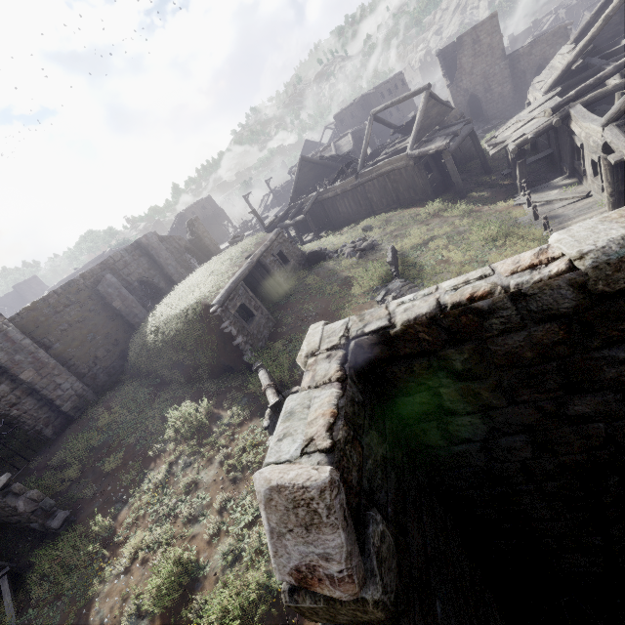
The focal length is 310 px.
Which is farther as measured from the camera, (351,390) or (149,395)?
(149,395)

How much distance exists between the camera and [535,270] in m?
2.16

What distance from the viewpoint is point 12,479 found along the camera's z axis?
11.5 meters

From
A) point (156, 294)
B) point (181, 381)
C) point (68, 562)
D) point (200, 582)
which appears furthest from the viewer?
point (156, 294)

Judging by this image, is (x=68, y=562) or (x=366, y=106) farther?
(x=366, y=106)

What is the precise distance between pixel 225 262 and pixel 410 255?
30.8 feet

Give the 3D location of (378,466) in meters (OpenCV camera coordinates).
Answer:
(0.49, 1.14, 2.32)

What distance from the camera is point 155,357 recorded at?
13727 millimetres

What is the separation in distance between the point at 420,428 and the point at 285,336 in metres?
10.6

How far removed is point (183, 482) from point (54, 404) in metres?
8.33

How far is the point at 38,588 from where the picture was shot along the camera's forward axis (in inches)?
299

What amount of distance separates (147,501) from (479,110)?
53.4m

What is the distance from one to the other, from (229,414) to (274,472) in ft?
30.9

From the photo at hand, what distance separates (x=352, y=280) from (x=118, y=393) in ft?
38.9

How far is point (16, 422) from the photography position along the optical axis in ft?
40.2

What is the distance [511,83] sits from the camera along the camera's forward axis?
3528cm

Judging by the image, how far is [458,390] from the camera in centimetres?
277

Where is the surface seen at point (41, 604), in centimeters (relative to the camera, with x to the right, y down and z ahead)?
(-634, 684, 731)

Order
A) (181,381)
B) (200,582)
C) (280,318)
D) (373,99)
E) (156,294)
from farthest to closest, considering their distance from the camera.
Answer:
(373,99), (156,294), (280,318), (181,381), (200,582)

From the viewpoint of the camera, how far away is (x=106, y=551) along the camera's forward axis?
8.05 metres

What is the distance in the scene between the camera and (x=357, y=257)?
57.8 feet

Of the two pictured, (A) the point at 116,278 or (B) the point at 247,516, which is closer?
(B) the point at 247,516

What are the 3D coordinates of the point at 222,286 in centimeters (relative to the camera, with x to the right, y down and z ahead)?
(-381, -109, 1320)
